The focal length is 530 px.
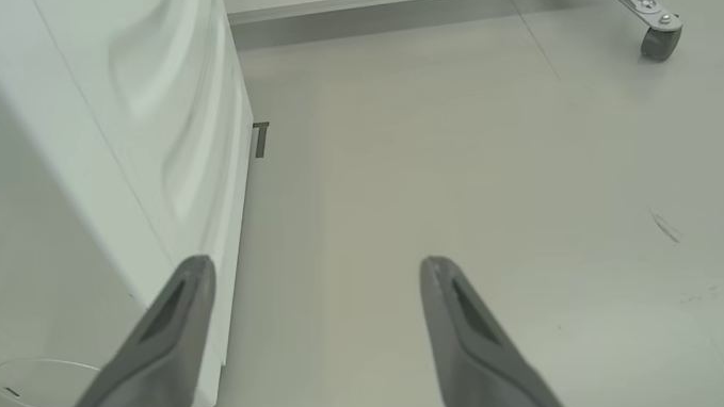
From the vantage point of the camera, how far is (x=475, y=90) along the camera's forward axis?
839 mm

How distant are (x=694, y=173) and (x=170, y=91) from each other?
592 mm

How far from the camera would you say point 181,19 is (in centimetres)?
48.0

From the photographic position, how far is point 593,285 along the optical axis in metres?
0.550

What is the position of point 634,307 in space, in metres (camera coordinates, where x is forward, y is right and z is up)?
(0.527, 0.255, -0.100)

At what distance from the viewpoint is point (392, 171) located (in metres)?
0.709

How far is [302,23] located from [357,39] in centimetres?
14.5

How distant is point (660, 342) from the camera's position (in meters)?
0.497

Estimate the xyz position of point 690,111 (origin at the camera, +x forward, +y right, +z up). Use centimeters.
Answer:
(75.7, 42.0, 11.7)

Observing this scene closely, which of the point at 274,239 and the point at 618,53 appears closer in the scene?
the point at 274,239

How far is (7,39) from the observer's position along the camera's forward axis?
8.27 inches

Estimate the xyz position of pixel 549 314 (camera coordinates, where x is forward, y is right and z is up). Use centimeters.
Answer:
(52.6, 17.6, -10.8)

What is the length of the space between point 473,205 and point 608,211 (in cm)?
14.4

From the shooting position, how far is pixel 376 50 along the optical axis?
0.964 meters

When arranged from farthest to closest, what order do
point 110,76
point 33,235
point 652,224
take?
point 652,224, point 110,76, point 33,235

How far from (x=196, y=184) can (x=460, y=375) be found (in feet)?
1.328

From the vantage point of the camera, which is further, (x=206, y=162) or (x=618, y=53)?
(x=618, y=53)

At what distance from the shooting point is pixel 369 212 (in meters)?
0.654

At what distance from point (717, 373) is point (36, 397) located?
57.4 cm

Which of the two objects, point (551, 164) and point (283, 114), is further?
point (283, 114)

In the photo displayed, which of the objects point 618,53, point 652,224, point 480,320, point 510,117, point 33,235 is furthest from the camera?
point 618,53

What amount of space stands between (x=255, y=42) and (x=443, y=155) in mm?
507

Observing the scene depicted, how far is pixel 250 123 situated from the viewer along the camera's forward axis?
0.801m
